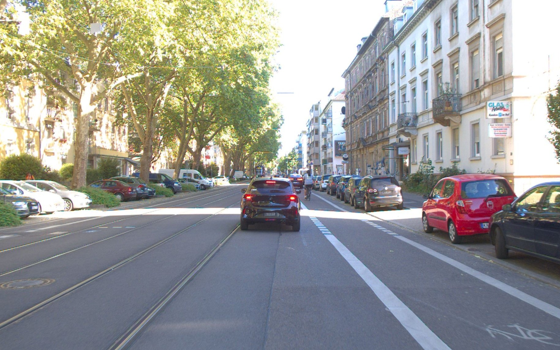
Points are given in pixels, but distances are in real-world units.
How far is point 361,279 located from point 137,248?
208 inches

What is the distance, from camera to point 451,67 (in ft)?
97.4

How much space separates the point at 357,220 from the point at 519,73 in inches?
401

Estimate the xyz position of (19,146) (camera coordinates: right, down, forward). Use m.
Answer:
(-21.93, -2.27, 41.85)

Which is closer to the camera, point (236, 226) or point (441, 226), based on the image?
point (441, 226)

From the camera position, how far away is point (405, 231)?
47.4 feet

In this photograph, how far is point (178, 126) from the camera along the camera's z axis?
2320 inches

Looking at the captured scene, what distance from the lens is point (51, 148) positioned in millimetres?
47930

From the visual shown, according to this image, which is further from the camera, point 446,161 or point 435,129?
point 435,129

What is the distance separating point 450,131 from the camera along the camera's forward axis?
2998 centimetres

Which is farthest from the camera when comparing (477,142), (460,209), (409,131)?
(409,131)

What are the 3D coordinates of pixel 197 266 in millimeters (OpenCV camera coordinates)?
(-1387, 1470, 8348)

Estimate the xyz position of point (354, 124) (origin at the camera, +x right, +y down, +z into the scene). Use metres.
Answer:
(9.91, -6.42, 65.88)

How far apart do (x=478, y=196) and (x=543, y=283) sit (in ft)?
14.0

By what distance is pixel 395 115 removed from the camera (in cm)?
4300

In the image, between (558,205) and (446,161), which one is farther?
(446,161)

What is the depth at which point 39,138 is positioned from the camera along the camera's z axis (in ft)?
149

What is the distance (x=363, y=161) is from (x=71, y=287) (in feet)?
177

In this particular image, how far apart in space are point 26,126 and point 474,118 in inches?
1428

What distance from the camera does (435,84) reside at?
1288 inches

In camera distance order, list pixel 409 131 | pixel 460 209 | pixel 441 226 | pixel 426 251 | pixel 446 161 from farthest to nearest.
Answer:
pixel 409 131 > pixel 446 161 > pixel 441 226 > pixel 460 209 > pixel 426 251

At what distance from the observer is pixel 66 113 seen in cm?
5169

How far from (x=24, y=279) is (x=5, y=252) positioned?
353 centimetres
